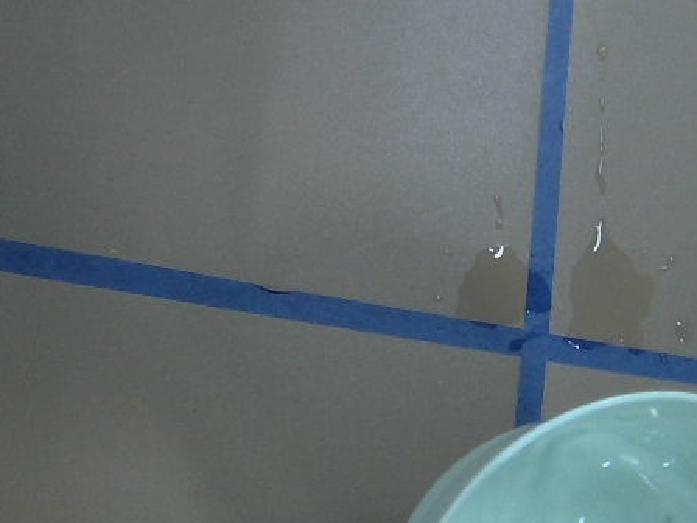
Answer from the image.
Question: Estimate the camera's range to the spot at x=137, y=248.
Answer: approx. 235 mm

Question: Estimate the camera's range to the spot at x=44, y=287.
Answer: approx. 227 mm

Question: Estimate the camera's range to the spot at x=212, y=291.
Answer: approx. 237 mm

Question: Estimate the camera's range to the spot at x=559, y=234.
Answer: approx. 267 mm

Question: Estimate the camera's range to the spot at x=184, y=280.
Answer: approx. 236 mm

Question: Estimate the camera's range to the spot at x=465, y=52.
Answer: approx. 270 mm

